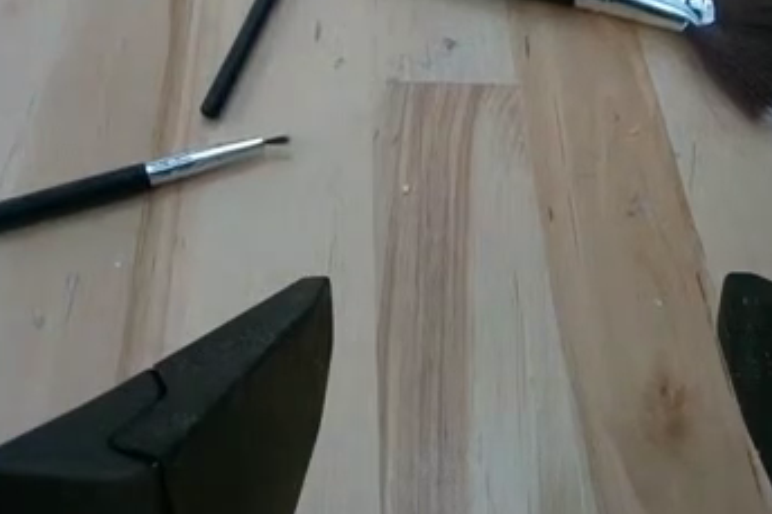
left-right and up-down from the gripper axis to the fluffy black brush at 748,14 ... Right by 7.9 centimeters, up by 2.6 centimeters.
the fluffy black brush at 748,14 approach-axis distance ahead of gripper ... 13.5 centimeters.
